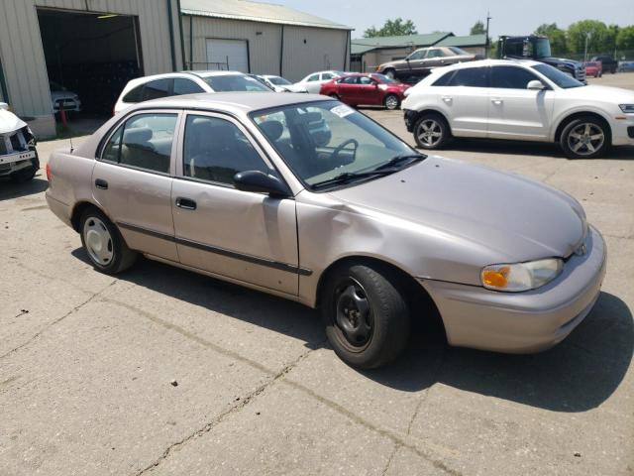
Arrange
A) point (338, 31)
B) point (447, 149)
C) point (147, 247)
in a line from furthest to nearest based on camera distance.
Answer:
point (338, 31)
point (447, 149)
point (147, 247)

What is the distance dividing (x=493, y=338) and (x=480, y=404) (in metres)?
0.38

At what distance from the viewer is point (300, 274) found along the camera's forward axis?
340cm

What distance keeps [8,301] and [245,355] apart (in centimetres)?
232

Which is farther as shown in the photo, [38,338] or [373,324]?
[38,338]

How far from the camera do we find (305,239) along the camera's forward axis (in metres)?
3.31

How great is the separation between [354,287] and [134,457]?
1473mm

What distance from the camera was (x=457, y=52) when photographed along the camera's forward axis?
2673 centimetres

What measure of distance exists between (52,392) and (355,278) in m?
1.93

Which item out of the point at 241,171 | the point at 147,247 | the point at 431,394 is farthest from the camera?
the point at 147,247

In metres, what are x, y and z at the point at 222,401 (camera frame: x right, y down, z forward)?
(-0.54, 0.93, 3.03)

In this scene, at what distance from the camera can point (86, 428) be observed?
9.35 ft

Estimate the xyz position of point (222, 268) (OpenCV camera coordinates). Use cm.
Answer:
(-68, 22, 386)

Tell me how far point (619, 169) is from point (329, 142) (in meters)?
6.47

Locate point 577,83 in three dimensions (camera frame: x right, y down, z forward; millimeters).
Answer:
(4688, -2777, 9617)

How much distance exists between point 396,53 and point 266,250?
5248cm

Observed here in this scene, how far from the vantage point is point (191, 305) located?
4238 millimetres

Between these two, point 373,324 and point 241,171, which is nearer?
point 373,324

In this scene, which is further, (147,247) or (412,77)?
(412,77)

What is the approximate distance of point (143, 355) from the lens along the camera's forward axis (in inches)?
139

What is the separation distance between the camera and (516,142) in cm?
1112

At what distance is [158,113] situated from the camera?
168 inches

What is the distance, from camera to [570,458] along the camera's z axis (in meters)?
2.47
